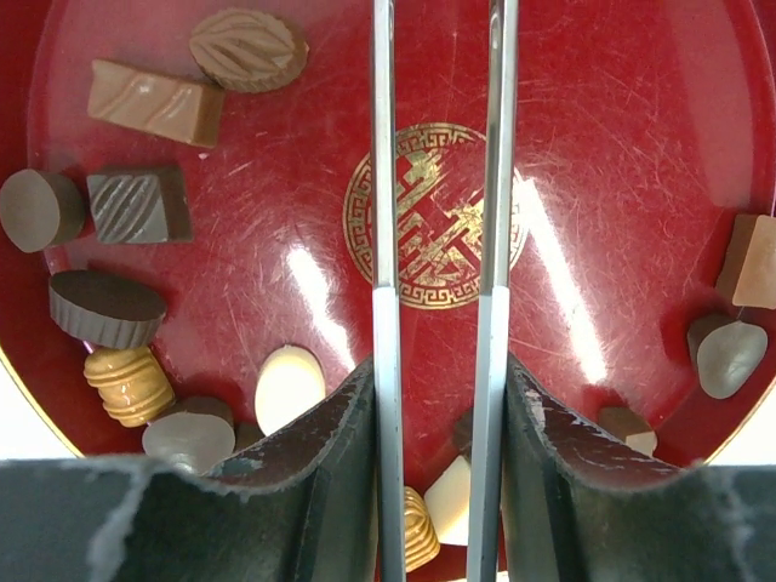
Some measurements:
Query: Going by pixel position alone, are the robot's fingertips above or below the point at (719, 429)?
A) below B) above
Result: B
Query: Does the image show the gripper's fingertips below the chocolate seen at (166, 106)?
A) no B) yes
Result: B
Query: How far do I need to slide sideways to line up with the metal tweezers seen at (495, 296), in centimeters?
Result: Right by 1.2 cm.
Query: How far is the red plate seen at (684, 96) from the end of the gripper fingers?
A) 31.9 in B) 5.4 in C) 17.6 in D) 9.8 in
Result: B
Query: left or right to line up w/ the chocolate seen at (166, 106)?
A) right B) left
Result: B
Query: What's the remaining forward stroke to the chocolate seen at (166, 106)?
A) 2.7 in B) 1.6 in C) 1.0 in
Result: A
